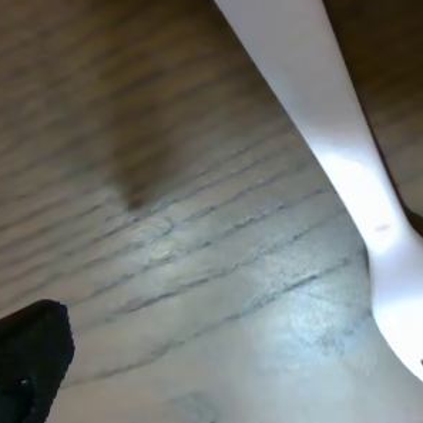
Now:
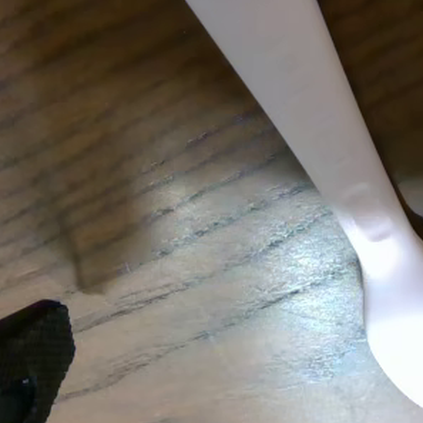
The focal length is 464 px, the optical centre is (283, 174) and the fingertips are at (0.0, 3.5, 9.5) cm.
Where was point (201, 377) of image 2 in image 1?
[230, 355]
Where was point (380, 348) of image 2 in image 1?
[384, 324]
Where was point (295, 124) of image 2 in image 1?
[319, 140]
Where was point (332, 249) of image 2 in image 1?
[344, 240]
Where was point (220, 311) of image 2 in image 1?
[250, 293]
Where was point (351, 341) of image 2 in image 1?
[358, 320]
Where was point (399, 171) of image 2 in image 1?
[398, 177]
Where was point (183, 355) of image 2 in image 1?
[215, 334]
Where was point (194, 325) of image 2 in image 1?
[227, 306]
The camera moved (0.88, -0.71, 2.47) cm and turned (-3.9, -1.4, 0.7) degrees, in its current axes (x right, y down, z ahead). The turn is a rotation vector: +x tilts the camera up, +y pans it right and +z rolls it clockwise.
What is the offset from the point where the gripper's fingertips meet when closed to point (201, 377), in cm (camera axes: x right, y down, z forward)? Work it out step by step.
In image 1: (230, 355)
Lens distortion: small
With the camera's turn undone = (230, 355) rotated by (3.9, 1.4, -0.7) degrees = (245, 320)
Disparity in y = 320 - 377 = -57 px
Pixels from centre = 320 - 174 = 146 px
Depth = (focal length * move down - pixels from centre * move ahead) / disparity = (464 * (-0.71) - 146 * 2.47) / (-57) = (-329.44 - 360.62) / (-57) = -690.06 / (-57) = 12.1 cm
Right of the camera = (x - centre x) * depth / focal length = (201 - 283) * 12.1 / 464 = -2.1 cm
Down from the camera = (y - centre y) * depth / focal length = (377 - 174) * 12.1 / 464 = 5.3 cm
From the fingertips = (right, down, depth) - fingertips = (-2.1, 5.3, 12.1) - (0.0, 3.5, 9.5) = (-2.1, 1.8, 2.6) cm
Between the fingers? no
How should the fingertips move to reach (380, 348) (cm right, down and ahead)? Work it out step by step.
In image 1: (384, 324)
Lens distortion: small
With the camera's turn undone = (384, 324) rotated by (3.9, 1.4, -0.7) degrees = (395, 289)
Disparity in y = 289 - 348 = -59 px
Pixels from centre = 289 - 174 = 115 px
Depth = (focal length * move down - pixels from centre * move ahead) / disparity = (464 * (-0.71) - 115 * 2.47) / (-59) = (-329.44 - 284.05) / (-59) = -613.49 / (-59) = 10.4 cm
Right of the camera = (x - centre x) * depth / focal length = (380 - 283) * 10.4 / 464 = 2.2 cm
Down from the camera = (y - centre y) * depth / focal length = (348 - 174) * 10.4 / 464 = 3.9 cm
From the fingertips = (right, down, depth) - fingertips = (2.2, 3.9, 10.4) - (0.0, 3.5, 9.5) = (2.2, 0.4, 0.9) cm
Between the fingers? maybe
